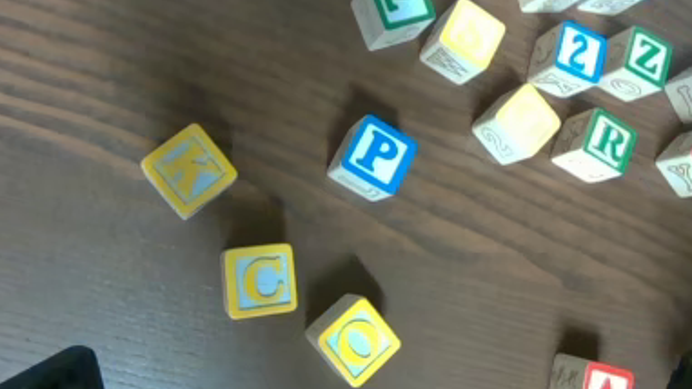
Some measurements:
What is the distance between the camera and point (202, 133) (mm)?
263

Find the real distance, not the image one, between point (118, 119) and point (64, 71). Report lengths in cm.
3.3

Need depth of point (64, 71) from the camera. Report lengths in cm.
28.1

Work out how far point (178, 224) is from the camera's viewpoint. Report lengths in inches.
11.3

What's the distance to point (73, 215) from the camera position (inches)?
10.8

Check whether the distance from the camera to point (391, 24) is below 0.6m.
Yes.

